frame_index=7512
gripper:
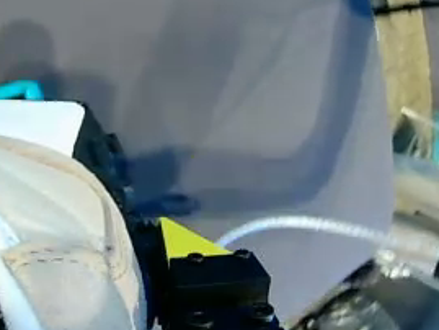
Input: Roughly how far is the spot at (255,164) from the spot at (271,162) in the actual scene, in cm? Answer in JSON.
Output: {"value_cm": 3.2}
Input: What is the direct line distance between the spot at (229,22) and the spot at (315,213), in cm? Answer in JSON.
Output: {"value_cm": 38.3}
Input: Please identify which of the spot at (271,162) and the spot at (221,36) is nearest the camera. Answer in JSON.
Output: {"value": "spot at (221,36)"}
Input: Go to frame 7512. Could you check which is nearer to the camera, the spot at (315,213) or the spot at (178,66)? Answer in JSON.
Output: {"value": "spot at (178,66)"}
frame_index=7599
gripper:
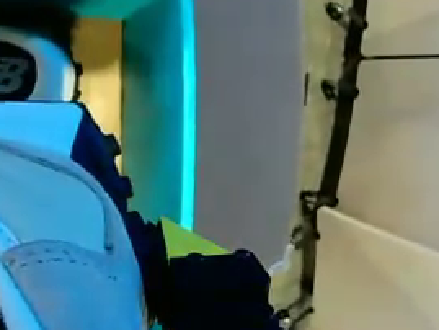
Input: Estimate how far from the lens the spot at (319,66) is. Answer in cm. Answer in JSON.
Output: {"value_cm": 150.3}
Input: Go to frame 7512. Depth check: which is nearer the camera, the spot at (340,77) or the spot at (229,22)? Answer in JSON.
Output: {"value": "spot at (229,22)"}
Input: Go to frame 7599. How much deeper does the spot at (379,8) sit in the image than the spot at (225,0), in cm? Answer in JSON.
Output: {"value_cm": 104.4}
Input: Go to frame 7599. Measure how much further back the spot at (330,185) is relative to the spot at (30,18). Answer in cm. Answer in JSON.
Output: {"value_cm": 133.1}
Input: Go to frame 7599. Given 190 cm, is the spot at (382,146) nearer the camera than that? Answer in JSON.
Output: {"value": true}
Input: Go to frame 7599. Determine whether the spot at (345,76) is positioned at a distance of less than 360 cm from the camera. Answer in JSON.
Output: {"value": true}
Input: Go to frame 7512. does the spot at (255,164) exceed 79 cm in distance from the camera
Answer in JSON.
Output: {"value": false}
